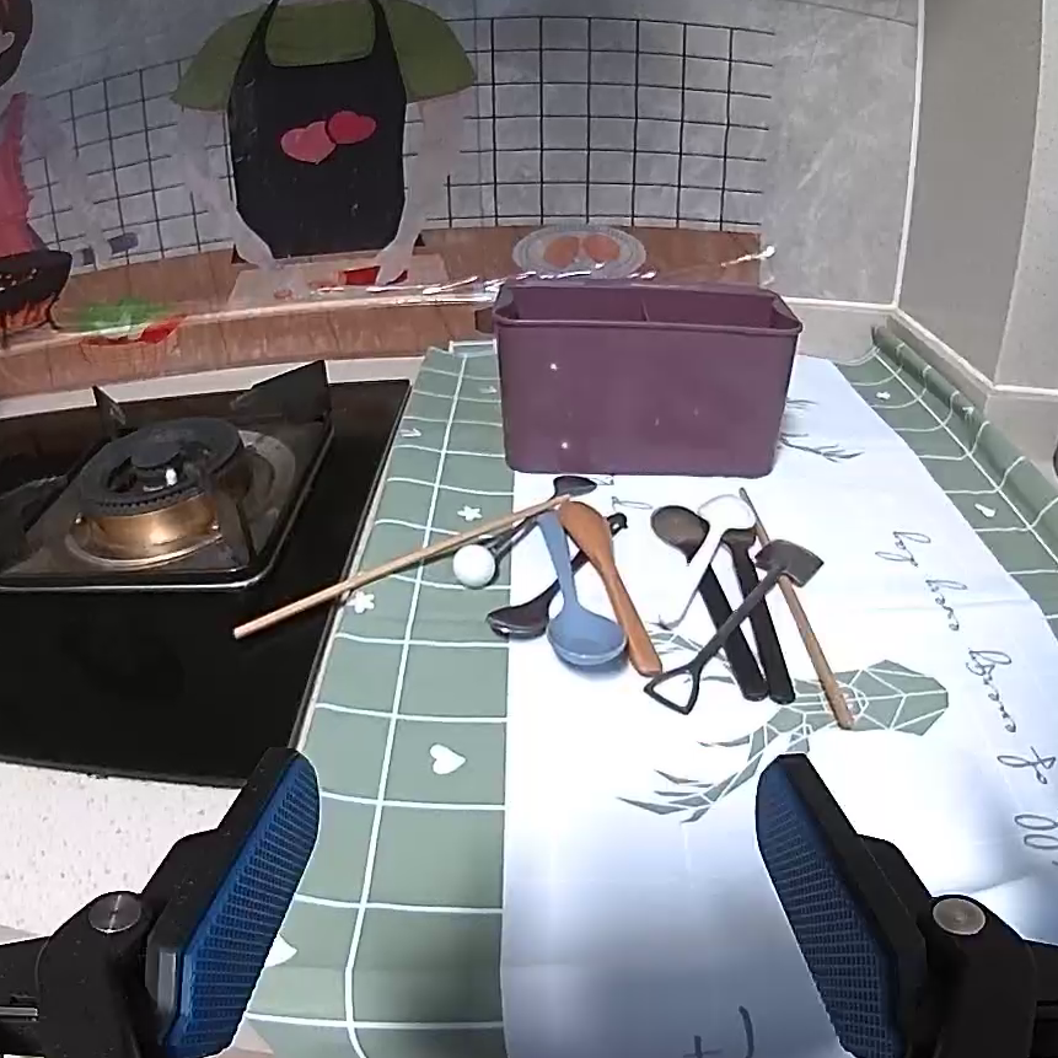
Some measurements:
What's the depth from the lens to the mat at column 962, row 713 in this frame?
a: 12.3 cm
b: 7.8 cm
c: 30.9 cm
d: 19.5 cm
c: 30.9 cm

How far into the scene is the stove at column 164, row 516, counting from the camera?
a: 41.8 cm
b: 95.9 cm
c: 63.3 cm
a: 41.8 cm

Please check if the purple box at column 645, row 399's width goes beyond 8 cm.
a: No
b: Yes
b: Yes

